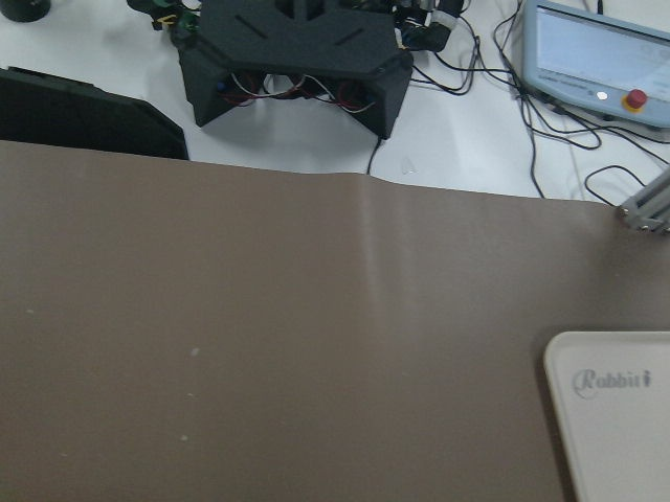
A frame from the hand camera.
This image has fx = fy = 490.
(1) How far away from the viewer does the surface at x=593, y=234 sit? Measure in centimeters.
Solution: 55.0 centimeters
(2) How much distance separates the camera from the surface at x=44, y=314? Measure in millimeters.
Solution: 426 millimeters
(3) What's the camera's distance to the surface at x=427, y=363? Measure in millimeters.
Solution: 458 millimeters
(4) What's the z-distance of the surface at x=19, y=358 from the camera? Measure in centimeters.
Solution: 40.8 centimeters
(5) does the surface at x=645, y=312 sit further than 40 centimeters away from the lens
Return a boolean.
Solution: true
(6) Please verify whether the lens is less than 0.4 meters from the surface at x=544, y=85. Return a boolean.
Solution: false
